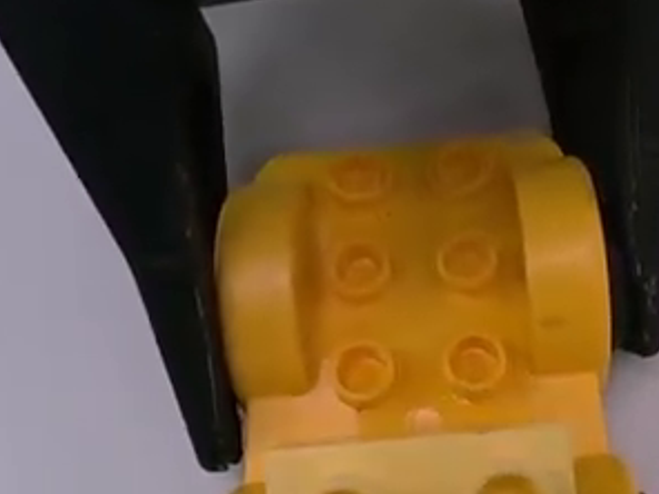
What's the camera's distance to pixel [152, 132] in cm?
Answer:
~11.2 cm.
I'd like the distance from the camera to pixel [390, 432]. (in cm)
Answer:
~12.2 cm.
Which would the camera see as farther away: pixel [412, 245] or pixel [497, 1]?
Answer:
Pixel [497, 1].
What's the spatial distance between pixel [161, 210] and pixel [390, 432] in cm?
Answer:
~4.3 cm.
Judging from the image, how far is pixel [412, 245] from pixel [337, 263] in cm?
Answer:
~1.2 cm.
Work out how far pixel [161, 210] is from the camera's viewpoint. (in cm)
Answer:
~11.6 cm.
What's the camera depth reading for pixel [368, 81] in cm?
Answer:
~17.5 cm.
